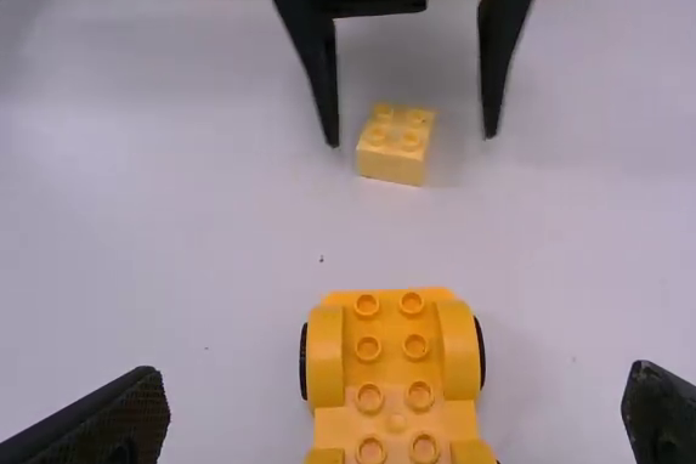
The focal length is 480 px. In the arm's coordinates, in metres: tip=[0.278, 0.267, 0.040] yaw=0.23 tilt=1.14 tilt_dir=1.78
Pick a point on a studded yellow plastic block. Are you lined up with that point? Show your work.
Studded yellow plastic block: at (395, 137)
Going straight down, the gripper lands at: (389, 460)
Gap right in the image ≈ 0.003 m
Gap up in the image ≈ 0.141 m
Image right, in the arm's axes = (cos(yaw), sin(yaw)) = (cos(0.23), sin(0.23)) = (0.974, 0.228)
Image up, in the arm's axes = (-sin(yaw), cos(yaw)) = (-0.228, 0.974)
Move = gap right × image right + gap up × image up = 0.003 × (0.974, 0.228) + 0.141 × (-0.228, 0.974) = (-0.029, 0.138) m
New position = tip + move = (0.278, 0.267) + (-0.029, 0.138) = (0.249, 0.405) m
Length of the move = √((-0.029)² + 0.138²) = 0.141 m
Lined up (within 0.02 m)? 0.141 ≥ 0.02, so no
